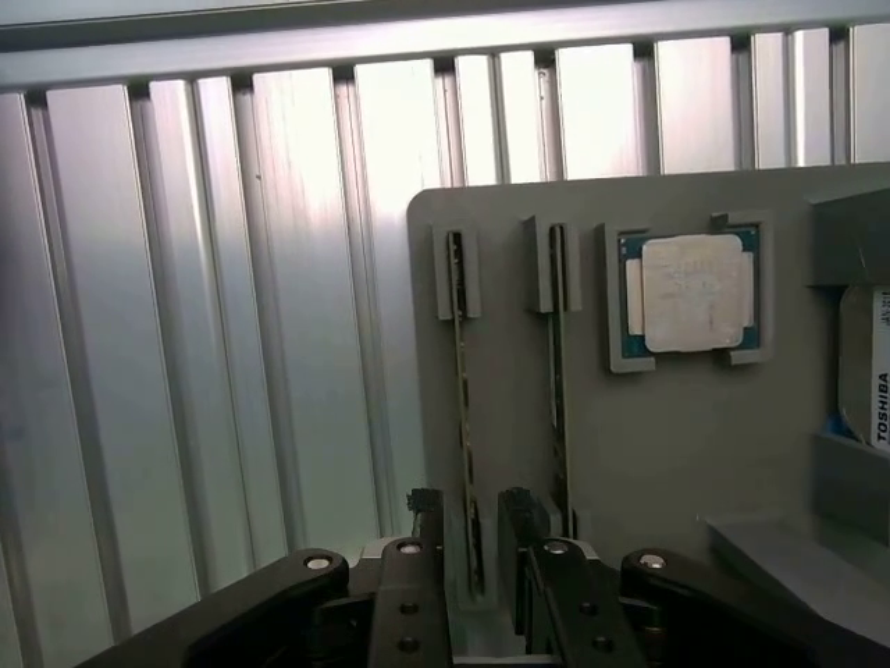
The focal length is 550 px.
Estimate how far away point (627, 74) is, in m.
0.218
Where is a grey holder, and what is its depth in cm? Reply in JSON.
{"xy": [696, 458], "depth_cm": 22.4}
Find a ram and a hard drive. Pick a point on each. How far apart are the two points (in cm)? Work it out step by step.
Ram: pixel (460, 375), depth ≈ 20.1 cm
Hard drive: pixel (871, 375), depth ≈ 20.0 cm
Difference in the image plane ≈ 15.2 cm
Depth difference = 20.1 − 20.0 = 0.1 cm
Distance = √(difference in the image plane² + depth difference²) = √(15.2² + 0.1²) = 15.2 cm
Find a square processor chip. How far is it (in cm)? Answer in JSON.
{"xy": [689, 292], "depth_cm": 20.5}
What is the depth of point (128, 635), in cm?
23.3
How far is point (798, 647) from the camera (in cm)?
7.4
